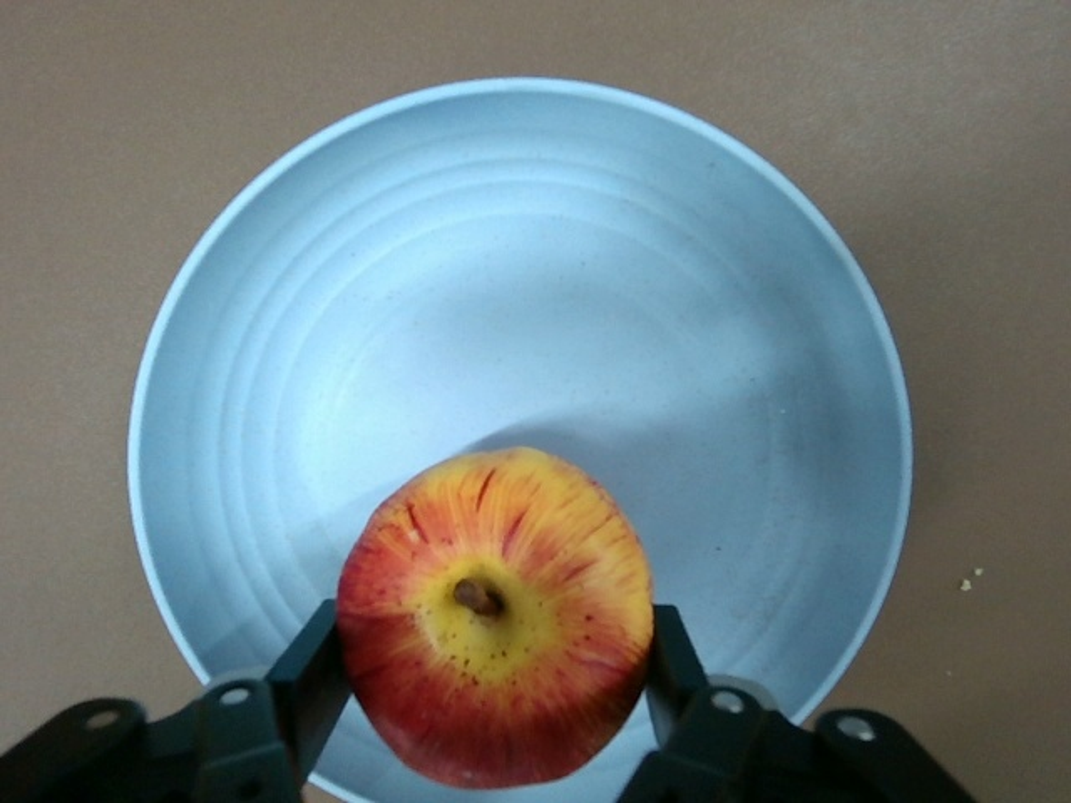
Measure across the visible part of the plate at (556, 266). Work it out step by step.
Real span ≈ 19.0 cm
Edges: (141, 365), (907, 415)
Apparent span = √((907 - 141)² + (415 - 365)²) = 768 px
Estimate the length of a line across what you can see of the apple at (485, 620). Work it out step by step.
Real span ≈ 6.3 cm
Edges: (341, 641), (651, 597)
Apparent span = √((651 - 341)² + (641 - 597)²) = 313 px
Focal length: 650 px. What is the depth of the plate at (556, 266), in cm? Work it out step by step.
Depth = focal length · real span / apparent span = 650 · 19.0 / 768 = 16.1 cm
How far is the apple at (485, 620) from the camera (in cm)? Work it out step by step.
Depth = focal length · real span / apparent span = 650 · 6.3 / 313 = 13.1 cm
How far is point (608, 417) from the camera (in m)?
0.184
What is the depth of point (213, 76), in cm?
17.3
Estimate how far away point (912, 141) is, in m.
0.180
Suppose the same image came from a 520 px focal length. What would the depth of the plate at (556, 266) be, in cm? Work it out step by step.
Depth = focal length · real span / apparent span = 520 · 19.0 / 768 = 12.9 cm
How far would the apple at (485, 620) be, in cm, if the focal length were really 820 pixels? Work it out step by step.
Depth = focal length · real span / apparent span = 820 · 6.3 / 313 = 16.5 cm
